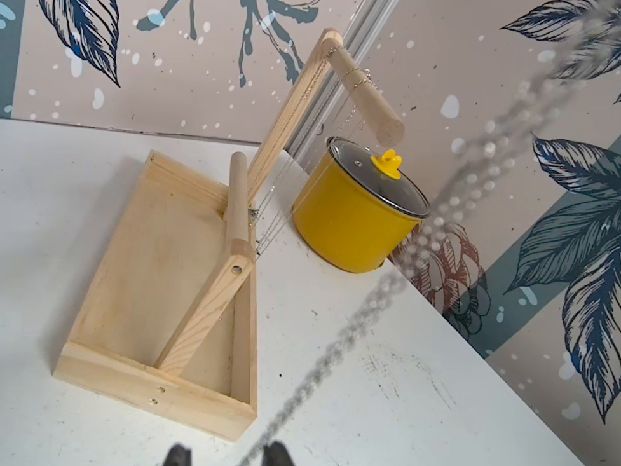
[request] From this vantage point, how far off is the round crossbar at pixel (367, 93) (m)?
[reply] I'd say 0.313 m.
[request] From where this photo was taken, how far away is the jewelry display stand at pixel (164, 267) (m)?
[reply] The depth is 0.428 m.
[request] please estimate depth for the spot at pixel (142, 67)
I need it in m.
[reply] Its depth is about 0.581 m.
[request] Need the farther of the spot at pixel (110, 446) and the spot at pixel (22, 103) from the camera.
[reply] That's the spot at pixel (22, 103).
